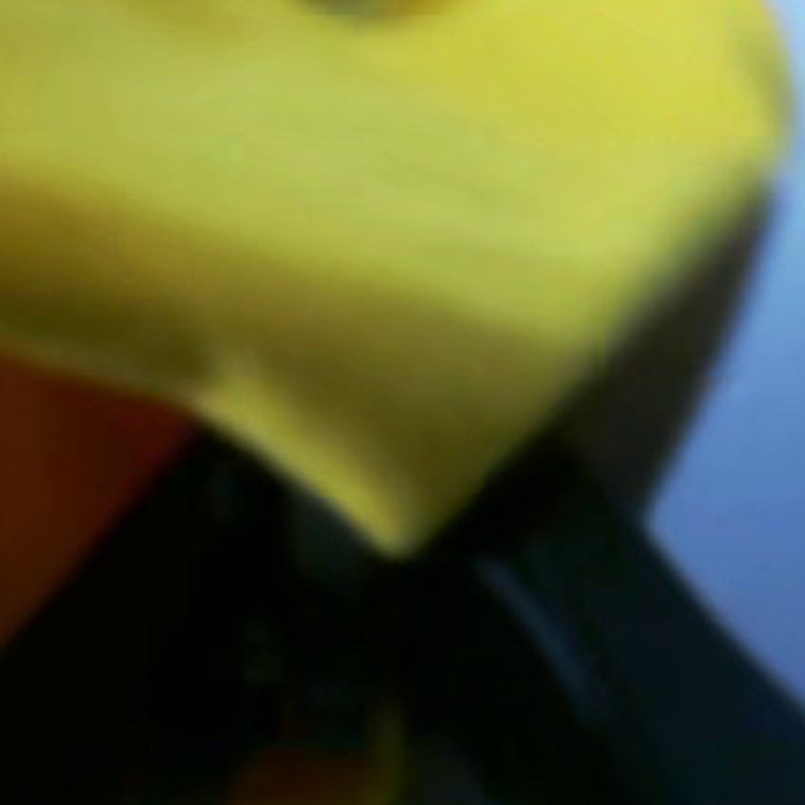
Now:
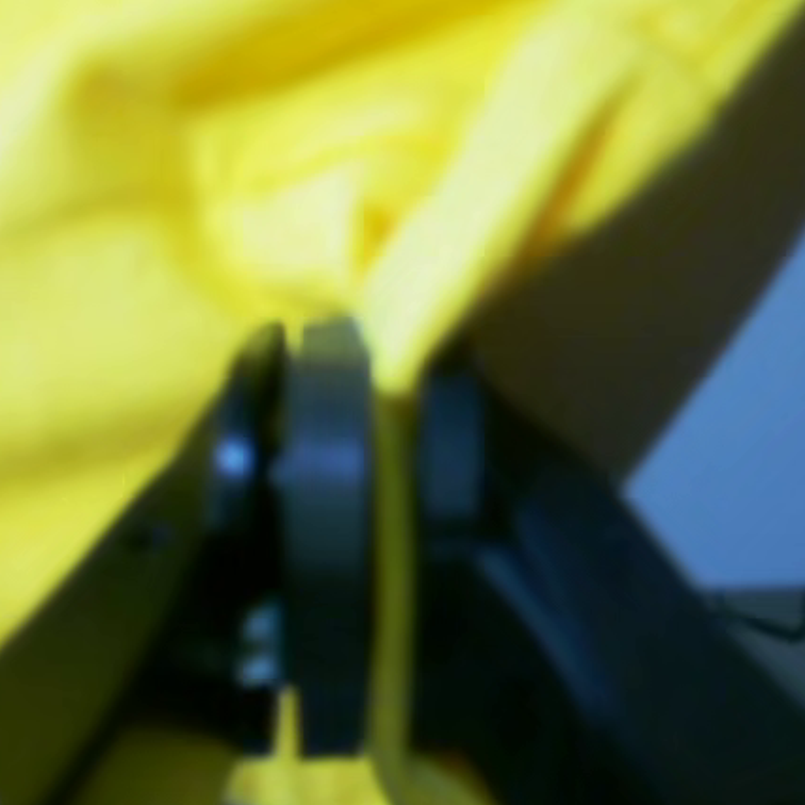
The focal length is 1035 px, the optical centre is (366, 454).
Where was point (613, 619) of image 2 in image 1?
on the gripper
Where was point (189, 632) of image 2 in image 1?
on the gripper
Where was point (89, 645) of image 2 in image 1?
on the gripper
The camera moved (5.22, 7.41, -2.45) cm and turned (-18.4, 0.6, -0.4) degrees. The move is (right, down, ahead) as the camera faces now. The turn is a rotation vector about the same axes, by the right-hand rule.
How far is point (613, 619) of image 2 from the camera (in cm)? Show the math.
Same point in image 1: it moves with the camera, so can't triangulate
Depth ≈ 7.3 cm
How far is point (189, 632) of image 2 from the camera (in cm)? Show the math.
Same point in image 1: it moves with the camera, so can't triangulate
Depth ≈ 7.9 cm
